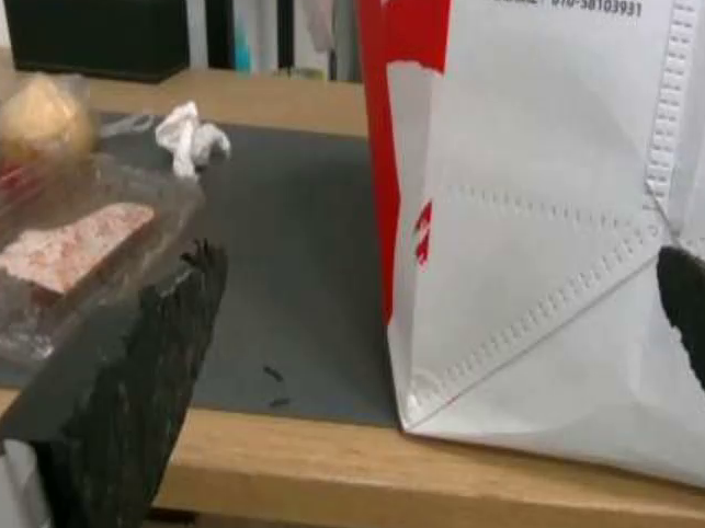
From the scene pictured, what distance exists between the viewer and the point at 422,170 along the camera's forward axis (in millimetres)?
238

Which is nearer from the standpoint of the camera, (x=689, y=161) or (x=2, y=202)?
(x=689, y=161)

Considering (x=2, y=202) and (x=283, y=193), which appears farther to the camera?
(x=283, y=193)

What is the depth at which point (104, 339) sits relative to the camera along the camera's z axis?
3.66 inches

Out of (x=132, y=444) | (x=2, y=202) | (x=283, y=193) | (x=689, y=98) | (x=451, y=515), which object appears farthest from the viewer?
(x=283, y=193)

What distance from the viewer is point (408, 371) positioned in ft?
0.863

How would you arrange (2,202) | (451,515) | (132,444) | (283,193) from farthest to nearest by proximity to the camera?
1. (283,193)
2. (2,202)
3. (451,515)
4. (132,444)

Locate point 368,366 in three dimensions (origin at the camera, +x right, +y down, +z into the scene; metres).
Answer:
(0.011, 0.045, 0.312)

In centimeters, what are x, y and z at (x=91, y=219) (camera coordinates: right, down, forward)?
(-19.5, -2.5, 42.3)

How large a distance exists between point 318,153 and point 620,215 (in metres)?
0.416

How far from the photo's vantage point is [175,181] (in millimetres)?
483

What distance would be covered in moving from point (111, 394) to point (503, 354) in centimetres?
18.7

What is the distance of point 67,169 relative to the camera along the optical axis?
47.2 centimetres

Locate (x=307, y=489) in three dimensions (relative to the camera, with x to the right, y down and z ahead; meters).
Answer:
(-0.020, 0.079, 0.252)

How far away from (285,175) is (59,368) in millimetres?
456

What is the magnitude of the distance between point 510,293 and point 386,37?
104mm

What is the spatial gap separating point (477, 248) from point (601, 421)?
81 millimetres

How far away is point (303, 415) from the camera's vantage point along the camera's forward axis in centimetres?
28.0

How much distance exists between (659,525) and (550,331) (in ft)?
0.287

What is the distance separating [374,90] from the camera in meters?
0.260

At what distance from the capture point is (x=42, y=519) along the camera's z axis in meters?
0.074

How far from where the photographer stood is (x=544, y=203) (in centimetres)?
21.9

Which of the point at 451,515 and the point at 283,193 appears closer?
the point at 451,515
